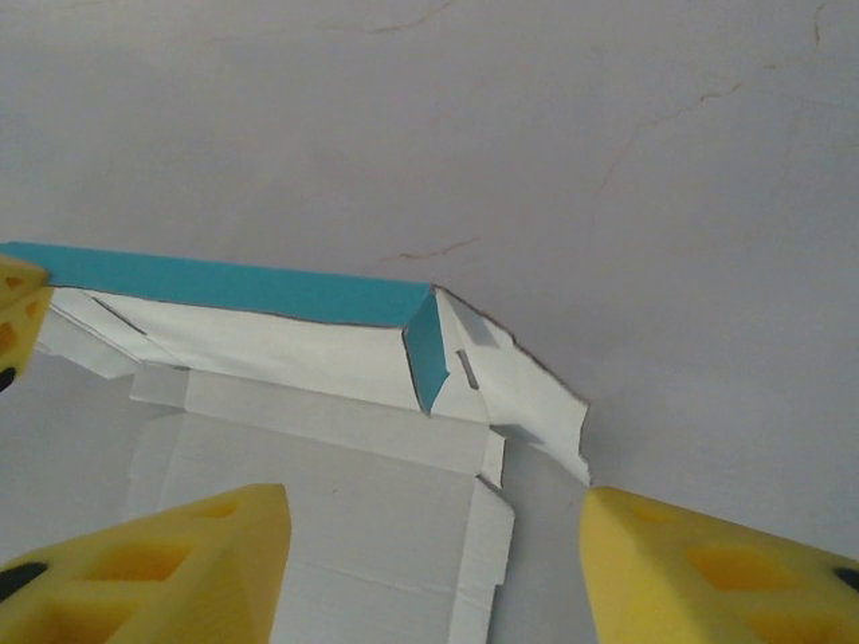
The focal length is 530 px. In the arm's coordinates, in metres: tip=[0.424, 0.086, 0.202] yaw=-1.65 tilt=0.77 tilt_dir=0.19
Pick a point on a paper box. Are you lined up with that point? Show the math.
Paper box: pixel (368, 395)
Where the gripper would land if lowered straight down: (521, 483)
Gap right in the picture ≈ -0.076 m
Gap up in the picture ≈ 0.044 m
Picture right, in the arm's axes = (cos(yaw), sin(yaw)) = (cos(-1.65), sin(-1.65)) = (-0.079, -0.997)
Picture up, in the arm's axes = (-sin(yaw), cos(yaw)) = (0.997, -0.079)
Move = gap right × picture right + gap up × picture up = -0.076 × (-0.079, -0.997) + 0.044 × (0.997, -0.079) = (0.050, 0.072) m
New position = tip + move = (0.424, 0.086) + (0.050, 0.072) = (0.474, 0.158) m
Distance to move = √(0.050² + 0.072²) = 0.088 m
Lined up (within 0.02 m)? 0.088 ≥ 0.02, so no
